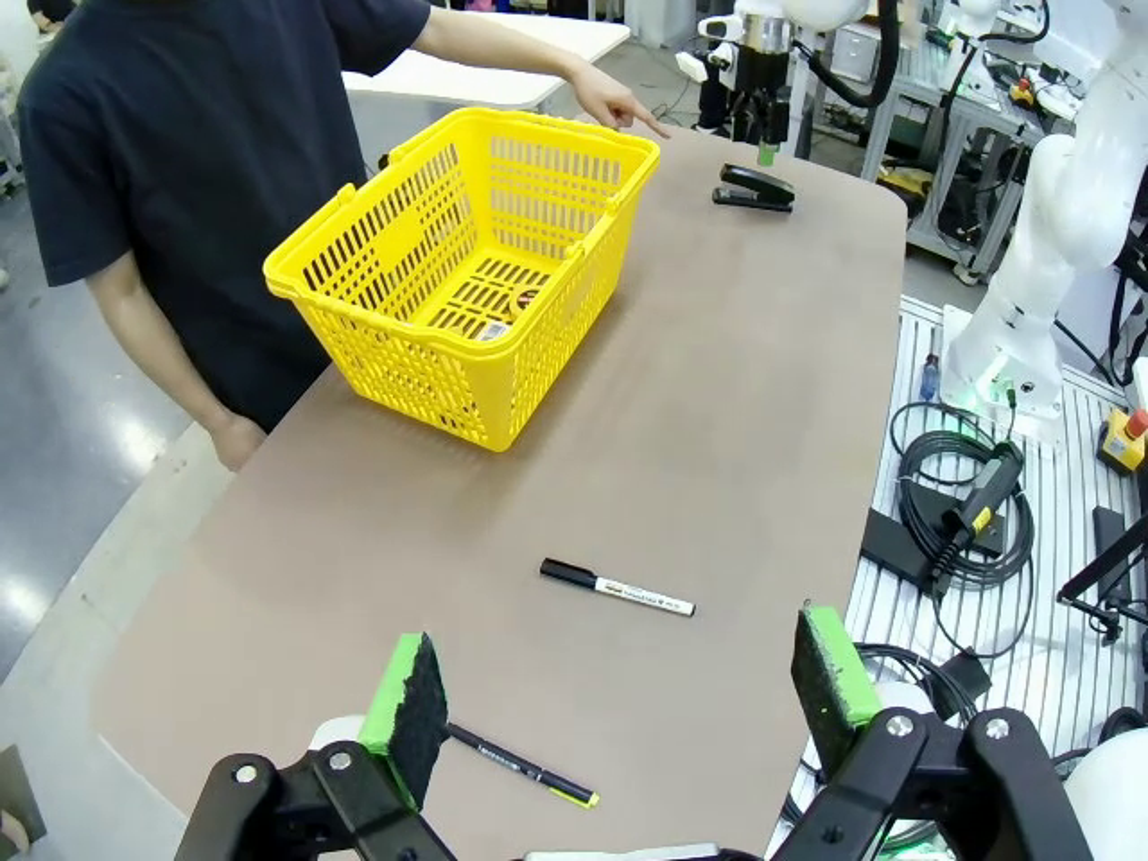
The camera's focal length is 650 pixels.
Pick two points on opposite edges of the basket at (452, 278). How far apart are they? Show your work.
Actual size ≈ 27.4 cm
Edge pixels: (372, 179), (590, 325)
Size in the image = √((590 − 372)² + (325 − 179)²) = 262 px
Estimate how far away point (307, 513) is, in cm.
59.4
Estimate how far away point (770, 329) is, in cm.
74.2
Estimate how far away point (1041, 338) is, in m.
0.771
